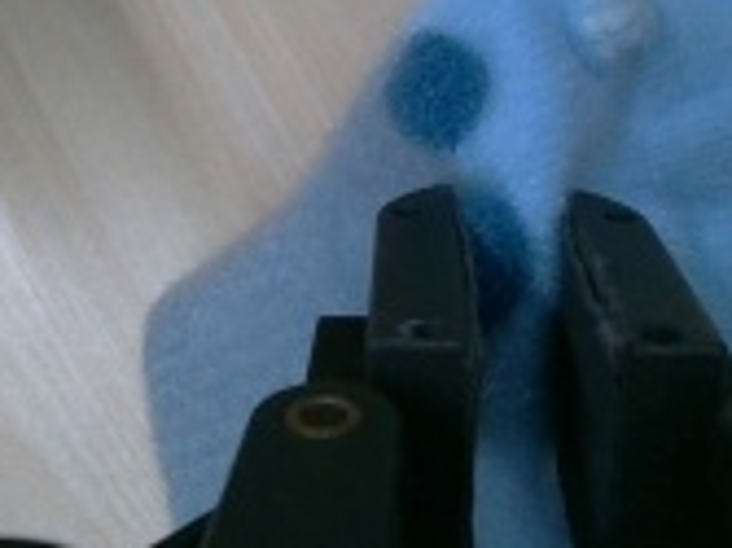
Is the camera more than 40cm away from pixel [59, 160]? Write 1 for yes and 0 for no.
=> 0
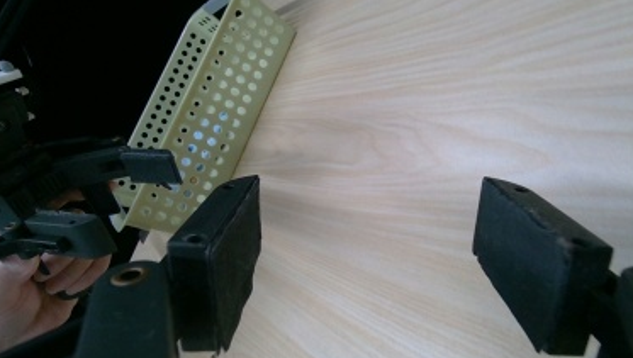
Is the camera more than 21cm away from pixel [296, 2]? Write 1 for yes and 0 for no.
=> 1
